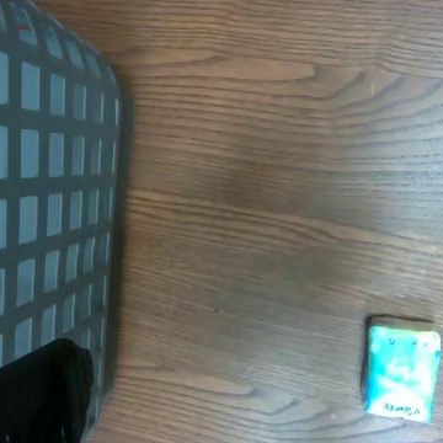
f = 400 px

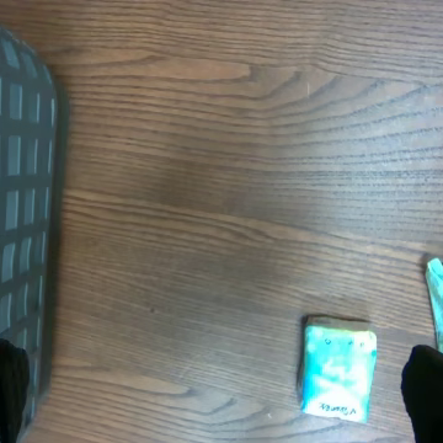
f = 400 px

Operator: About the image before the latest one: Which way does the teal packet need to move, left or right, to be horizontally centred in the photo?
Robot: left
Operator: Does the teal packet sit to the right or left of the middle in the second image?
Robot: right
